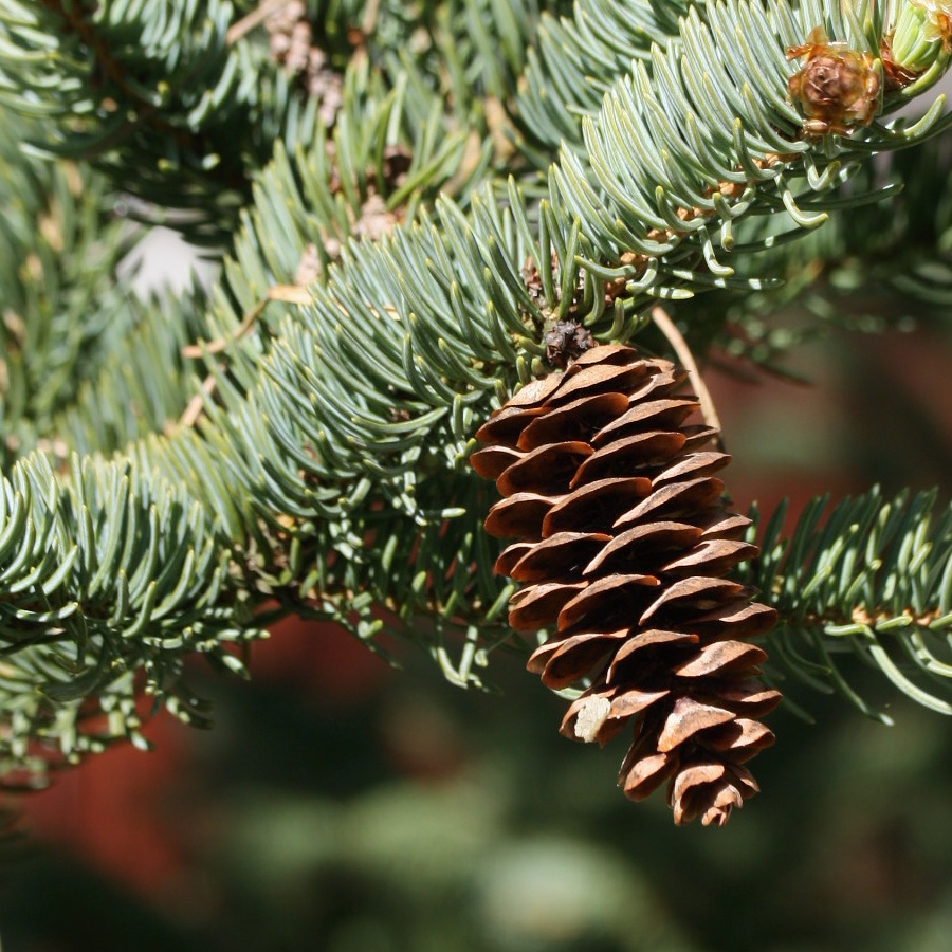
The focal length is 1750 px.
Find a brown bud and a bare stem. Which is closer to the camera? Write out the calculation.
Brown bud: pixel (834, 86), depth ~ 17.7 cm
Bare stem: pixel (688, 366), depth ~ 21.2 cm
Comparison: 17.7 < 21.2
Closer to the camera: brown bud
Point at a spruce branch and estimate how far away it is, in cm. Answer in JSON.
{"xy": [931, 593], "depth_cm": 21.6}
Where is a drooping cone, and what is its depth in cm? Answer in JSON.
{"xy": [634, 575], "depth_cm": 18.9}
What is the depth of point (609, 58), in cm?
21.9
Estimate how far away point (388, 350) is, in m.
0.200
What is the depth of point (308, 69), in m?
0.250
